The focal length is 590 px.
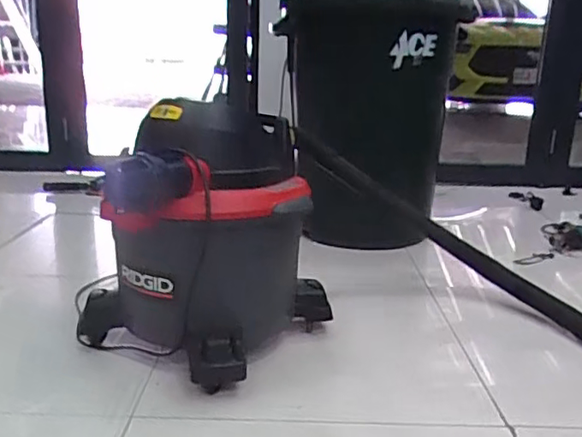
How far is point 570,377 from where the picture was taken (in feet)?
3.702

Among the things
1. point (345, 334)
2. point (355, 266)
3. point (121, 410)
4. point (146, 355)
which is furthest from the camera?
point (355, 266)

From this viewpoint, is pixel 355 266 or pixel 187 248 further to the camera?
pixel 355 266

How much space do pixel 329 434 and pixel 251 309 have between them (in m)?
0.314

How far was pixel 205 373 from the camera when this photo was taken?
3.196 ft

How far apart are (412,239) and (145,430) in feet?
3.506

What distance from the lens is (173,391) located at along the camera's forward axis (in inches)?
40.18

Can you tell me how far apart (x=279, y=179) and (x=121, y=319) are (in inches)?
15.56

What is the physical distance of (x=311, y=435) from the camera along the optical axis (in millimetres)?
904

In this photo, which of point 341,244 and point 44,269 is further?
point 44,269

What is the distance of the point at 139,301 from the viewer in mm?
1081

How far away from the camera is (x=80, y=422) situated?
0.949 meters

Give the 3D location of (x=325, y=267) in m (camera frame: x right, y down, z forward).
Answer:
(0.092, 0.131, 1.586)

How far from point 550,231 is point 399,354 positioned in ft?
2.751

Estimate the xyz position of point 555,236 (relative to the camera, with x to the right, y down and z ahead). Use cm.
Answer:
(79.5, 5.3, 179.0)

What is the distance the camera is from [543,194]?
2.389 metres

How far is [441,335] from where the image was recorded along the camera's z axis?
1363 mm

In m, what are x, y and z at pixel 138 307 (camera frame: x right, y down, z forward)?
(-0.279, 0.162, 1.085)

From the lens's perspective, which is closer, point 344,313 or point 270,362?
point 270,362

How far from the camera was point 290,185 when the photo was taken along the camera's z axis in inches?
45.34

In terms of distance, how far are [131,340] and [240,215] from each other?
33.1cm

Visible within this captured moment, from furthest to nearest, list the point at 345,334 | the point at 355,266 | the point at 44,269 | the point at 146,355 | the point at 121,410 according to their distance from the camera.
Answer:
the point at 44,269, the point at 355,266, the point at 345,334, the point at 146,355, the point at 121,410

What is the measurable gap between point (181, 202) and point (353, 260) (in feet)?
2.713
